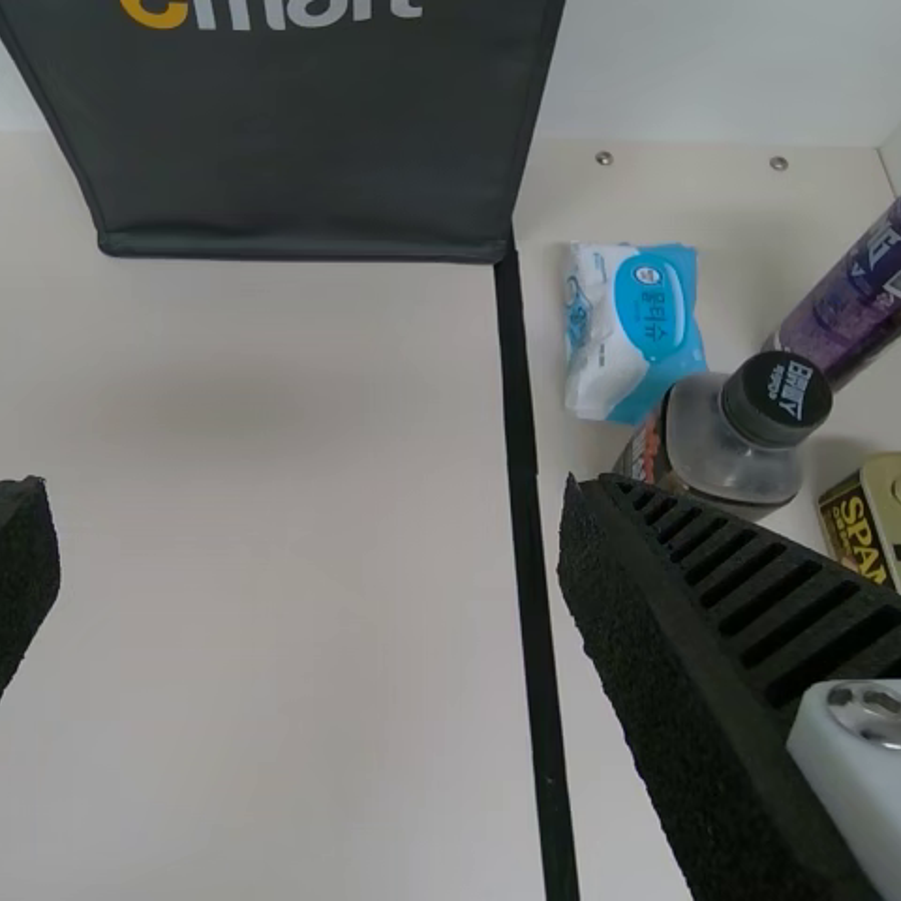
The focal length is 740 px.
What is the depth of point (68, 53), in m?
0.405
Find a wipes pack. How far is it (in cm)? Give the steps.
Position in the image: (633, 327)
Edge pixels: (564, 335), (701, 335)
Span in pixels = 701 - 564 = 137 px
Real span ≈ 8.8 cm
Distance from the camera = focal length * real span / span in pixels = 740 * 8.8 / 137 = 47.5 cm
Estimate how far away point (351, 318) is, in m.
0.524
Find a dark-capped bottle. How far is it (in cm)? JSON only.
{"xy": [729, 442], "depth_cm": 33.3}
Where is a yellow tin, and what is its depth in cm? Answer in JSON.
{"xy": [900, 526], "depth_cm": 41.8}
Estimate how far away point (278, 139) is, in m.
0.457
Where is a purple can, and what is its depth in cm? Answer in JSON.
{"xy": [871, 284], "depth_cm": 41.1}
